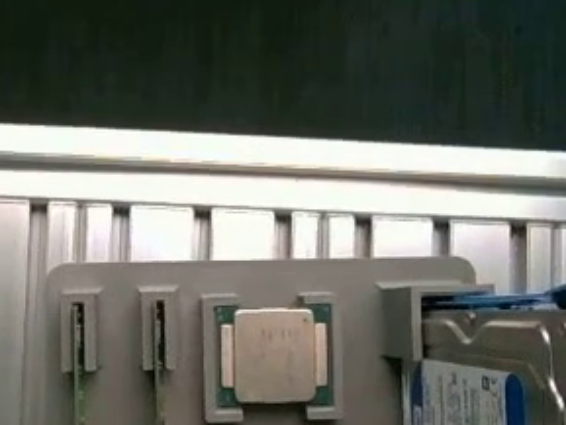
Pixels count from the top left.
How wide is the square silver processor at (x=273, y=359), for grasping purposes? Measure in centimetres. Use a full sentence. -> For the square silver processor at (x=273, y=359), the width is 3.7 cm.
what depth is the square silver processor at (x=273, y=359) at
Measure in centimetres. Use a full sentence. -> The estimated depth of the square silver processor at (x=273, y=359) from the camera is 35.5 cm.
